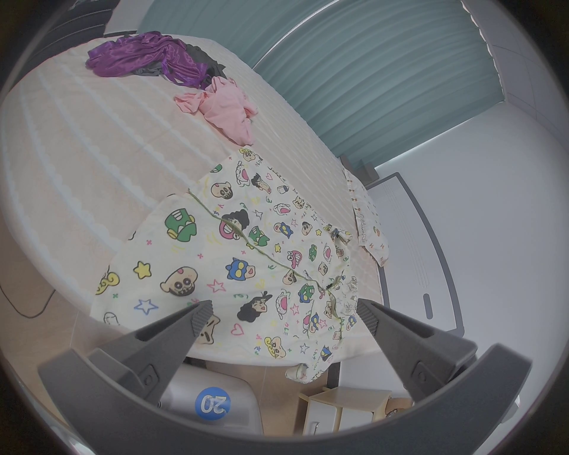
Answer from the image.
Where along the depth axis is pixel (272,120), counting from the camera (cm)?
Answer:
62.2 centimeters
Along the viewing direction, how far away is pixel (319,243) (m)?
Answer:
0.463 meters
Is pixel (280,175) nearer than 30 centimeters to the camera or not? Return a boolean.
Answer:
false
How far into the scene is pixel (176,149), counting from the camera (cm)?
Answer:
24.1 centimeters
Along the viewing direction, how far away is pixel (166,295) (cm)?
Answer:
15.5 centimeters
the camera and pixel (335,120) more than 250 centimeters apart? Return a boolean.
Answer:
false
